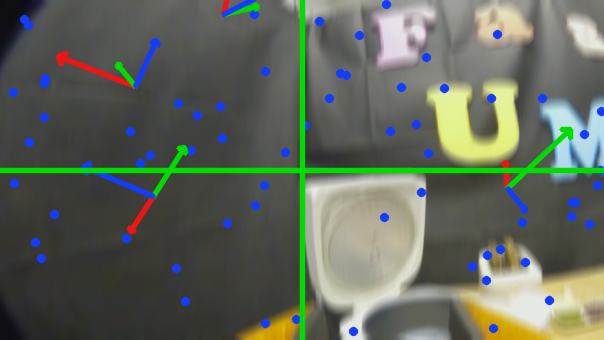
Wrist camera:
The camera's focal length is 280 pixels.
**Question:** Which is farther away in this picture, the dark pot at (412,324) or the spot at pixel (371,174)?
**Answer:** The spot at pixel (371,174)

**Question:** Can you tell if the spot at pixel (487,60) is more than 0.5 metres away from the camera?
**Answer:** Yes

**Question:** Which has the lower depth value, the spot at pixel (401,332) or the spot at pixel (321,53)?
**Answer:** The spot at pixel (401,332)

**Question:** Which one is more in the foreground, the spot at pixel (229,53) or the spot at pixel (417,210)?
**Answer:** The spot at pixel (417,210)

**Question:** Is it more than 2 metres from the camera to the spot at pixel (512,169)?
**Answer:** No

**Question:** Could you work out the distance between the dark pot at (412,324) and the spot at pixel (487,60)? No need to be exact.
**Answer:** About 1.08 metres

